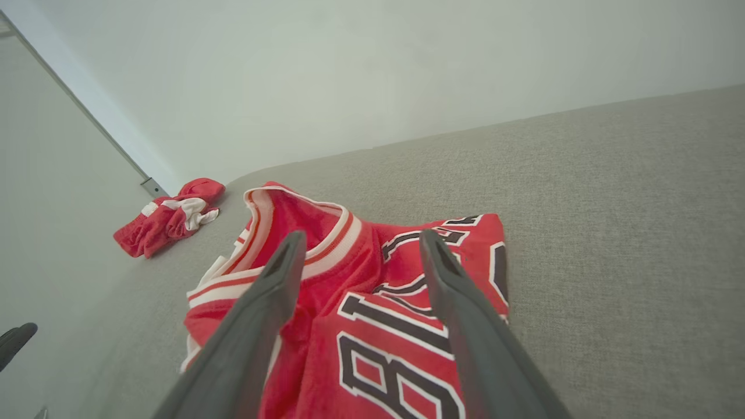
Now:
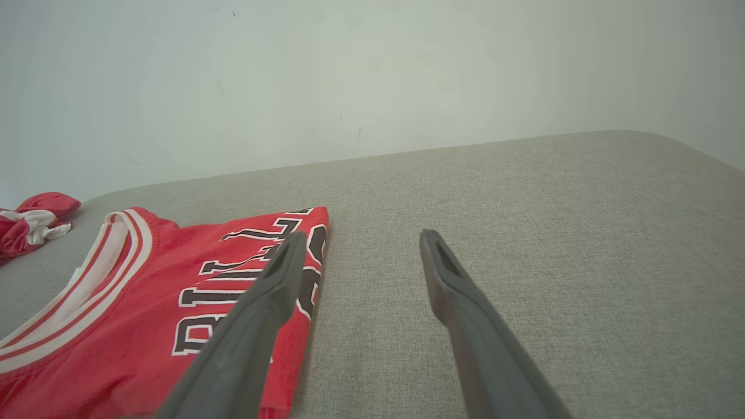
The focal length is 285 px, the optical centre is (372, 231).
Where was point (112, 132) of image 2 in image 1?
[245, 114]
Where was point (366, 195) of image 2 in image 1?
[544, 181]
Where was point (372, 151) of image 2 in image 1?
[516, 107]
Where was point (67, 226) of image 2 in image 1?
[215, 211]
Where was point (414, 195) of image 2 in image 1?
[631, 183]
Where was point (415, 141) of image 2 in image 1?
[582, 88]
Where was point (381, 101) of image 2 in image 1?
[536, 37]
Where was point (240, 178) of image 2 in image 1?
[365, 157]
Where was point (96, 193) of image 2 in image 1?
[237, 171]
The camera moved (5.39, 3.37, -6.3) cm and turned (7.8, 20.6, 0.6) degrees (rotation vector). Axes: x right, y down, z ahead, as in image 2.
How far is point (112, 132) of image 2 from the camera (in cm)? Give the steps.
Match in image 1: (245, 114)
Lens distortion: too large to triangulate
Depth by eye: about 64.9 cm
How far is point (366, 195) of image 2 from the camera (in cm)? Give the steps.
Match in image 1: (544, 181)
Lens distortion: small
Corrected for the turn = (544, 181) rotated by (-7.8, -20.6, -0.6) degrees = (423, 223)
Disparity in x = 423 - 366 = 57 px
Pixels from centre = 423 - 372 = 51 px
Depth = (focal length * move right - pixels from centre * move ahead) / disparity = (285 * 5.39 - 51 * (-6.3)) / 57 = (1536.15 - (-321.3)) / 57 = 1857.45 / 57 = 32.6 cm
